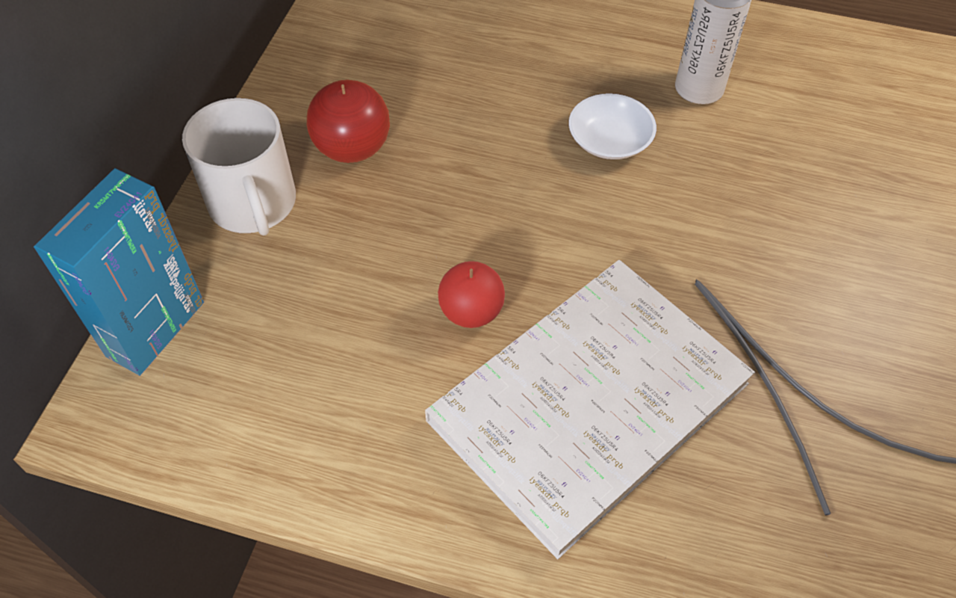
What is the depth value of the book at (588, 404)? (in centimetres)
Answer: 77.6cm.
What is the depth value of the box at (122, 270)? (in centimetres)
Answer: 73.2cm.
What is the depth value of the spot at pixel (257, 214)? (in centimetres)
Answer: 83.4cm.
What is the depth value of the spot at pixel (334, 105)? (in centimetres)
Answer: 89.6cm.
